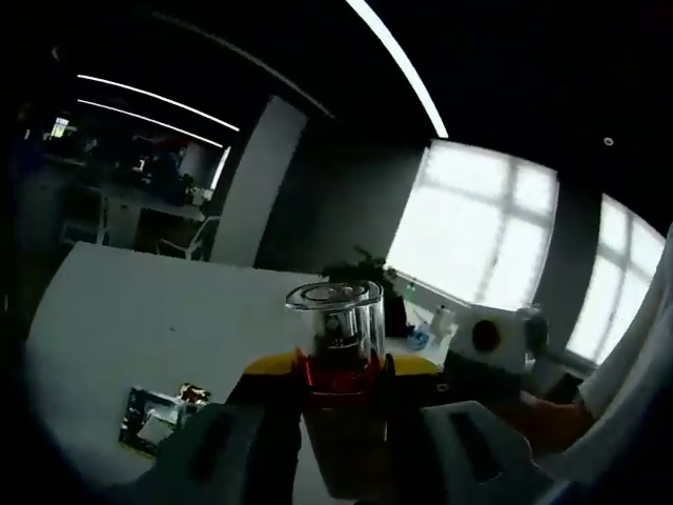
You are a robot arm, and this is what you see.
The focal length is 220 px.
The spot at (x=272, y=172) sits 2.82m from the camera.
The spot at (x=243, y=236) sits 2.86m from the camera.
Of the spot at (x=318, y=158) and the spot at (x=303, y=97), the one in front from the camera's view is the spot at (x=303, y=97).
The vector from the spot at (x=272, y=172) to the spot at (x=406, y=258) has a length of 2.09m.
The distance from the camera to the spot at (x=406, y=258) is 2.58m.
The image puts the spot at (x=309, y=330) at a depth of 0.09m.
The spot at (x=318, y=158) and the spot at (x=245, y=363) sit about 3.54m from each other.
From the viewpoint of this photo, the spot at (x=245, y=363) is 0.50m away.
